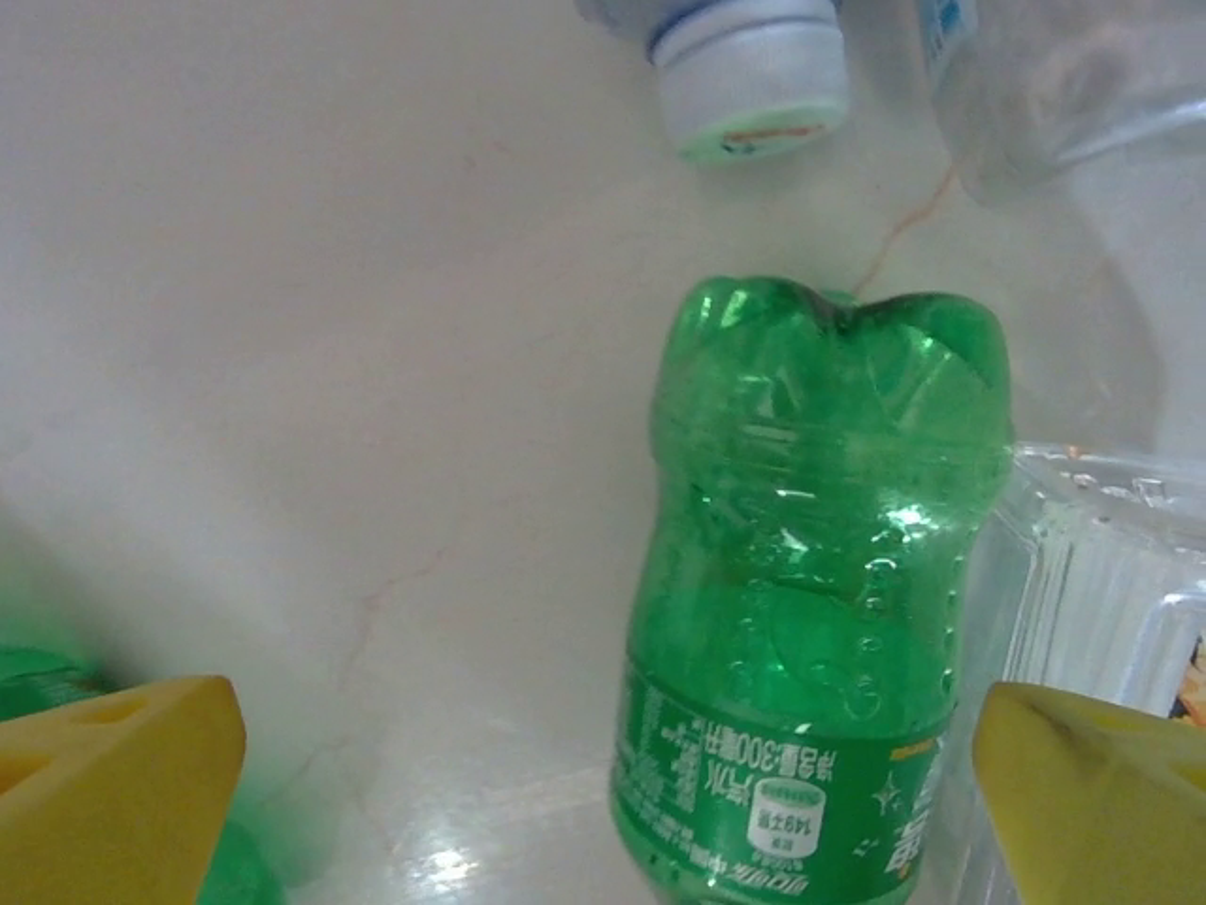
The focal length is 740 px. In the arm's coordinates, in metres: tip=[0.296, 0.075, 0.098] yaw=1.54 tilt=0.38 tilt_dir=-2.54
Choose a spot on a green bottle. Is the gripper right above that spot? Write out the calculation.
Green bottle: pixel (811, 623)
Where the gripper would land: (657, 613)
Offset right in the picture ~ 0.025 m
Offset up in the picture ~ 0.003 m
Picture right, in the arm's axes = (cos(yaw), sin(yaw)) = (cos(1.54), sin(1.54)) = (0.031, 1.000)
Picture up, in the arm's axes = (-sin(yaw), cos(yaw)) = (-1.000, 0.031)
Move = offset right * picture right + offset up * picture up = 0.025 * (0.031, 1.000) + 0.003 * (-1.000, 0.031) = (-0.002, 0.025) m
Goal = tip + move = (0.296, 0.075) + (-0.002, 0.025) = (0.294, 0.100) m
Distance to move = sqrt((-0.002)**2 + 0.025**2) = 0.025 m
Lined up (within 0.02 m)? 0.025 >= 0.02, so no
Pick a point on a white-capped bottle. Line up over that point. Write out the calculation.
White-capped bottle: pixel (750, 76)
Where the gripper would land: (657, 613)
Offset right in the picture ~ 0.012 m
Offset up in the picture ~ 0.088 m
Picture right, in the arm's axes = (cos(yaw), sin(yaw)) = (cos(1.54), sin(1.54)) = (0.031, 1.000)
Picture up, in the arm's axes = (-sin(yaw), cos(yaw)) = (-1.000, 0.031)
Move = offset right * picture right + offset up * picture up = 0.012 * (0.031, 1.000) + 0.088 * (-1.000, 0.031) = (-0.088, 0.015) m
Goal = tip + move = (0.296, 0.075) + (-0.088, 0.015) = (0.208, 0.090) m
Distance to move = sqrt((-0.088)**2 + 0.015**2) = 0.089 m
Lined up to begin with (within 0.02 m)? 0.089 >= 0.02, so no
